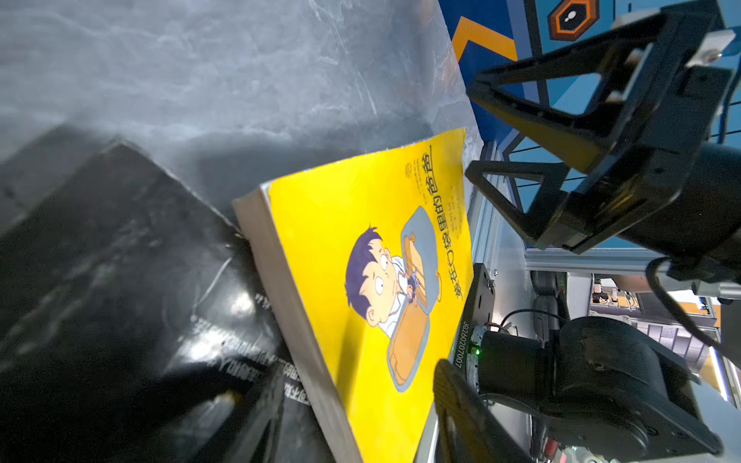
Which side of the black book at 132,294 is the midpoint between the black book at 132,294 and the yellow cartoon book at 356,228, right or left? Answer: Right.
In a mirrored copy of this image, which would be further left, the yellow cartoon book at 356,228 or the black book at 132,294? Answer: The yellow cartoon book.
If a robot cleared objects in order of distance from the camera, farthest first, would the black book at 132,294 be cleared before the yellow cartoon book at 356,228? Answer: No.
